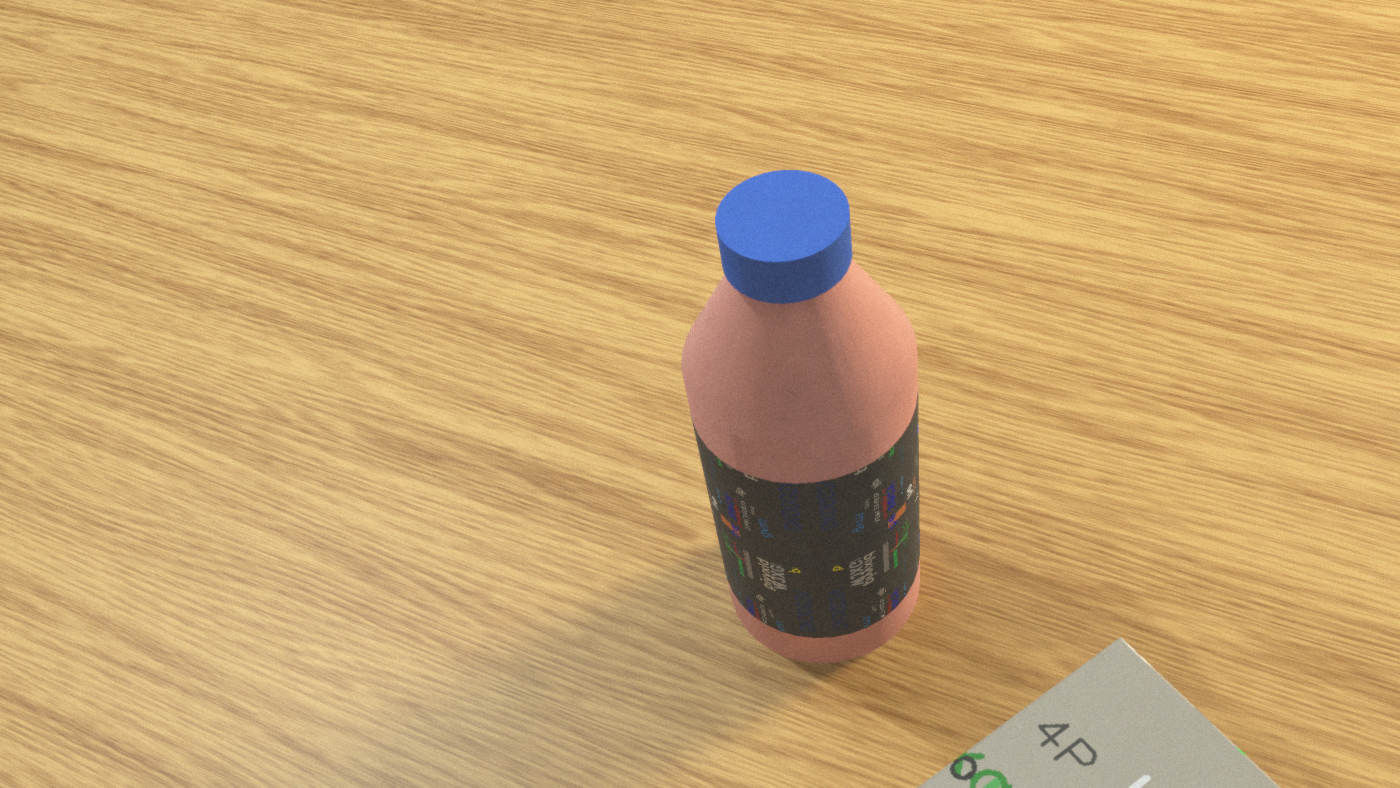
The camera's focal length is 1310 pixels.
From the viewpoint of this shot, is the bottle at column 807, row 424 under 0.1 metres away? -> no
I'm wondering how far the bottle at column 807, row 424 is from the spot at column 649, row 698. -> My estimate is 0.123 metres.
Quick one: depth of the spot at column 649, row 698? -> Roughly 0.387 metres.
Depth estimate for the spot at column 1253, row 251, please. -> Depth: 0.469 metres.
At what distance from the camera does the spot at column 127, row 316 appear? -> I'd say 0.528 metres.
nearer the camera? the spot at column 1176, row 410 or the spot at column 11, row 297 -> The spot at column 1176, row 410, I think.
